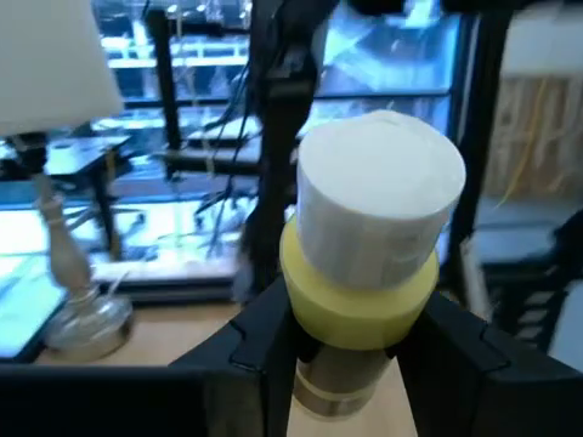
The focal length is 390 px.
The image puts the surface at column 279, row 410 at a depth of 0.07 m.
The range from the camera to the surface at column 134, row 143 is 2.58 m.
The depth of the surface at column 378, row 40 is 3.34 m.
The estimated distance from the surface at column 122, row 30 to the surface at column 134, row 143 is 1.13 m.
